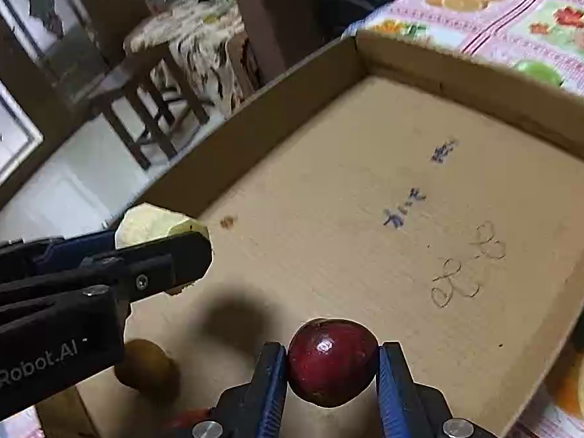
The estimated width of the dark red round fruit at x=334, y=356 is 0.03 m.
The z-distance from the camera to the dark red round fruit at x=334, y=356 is 0.11 m.
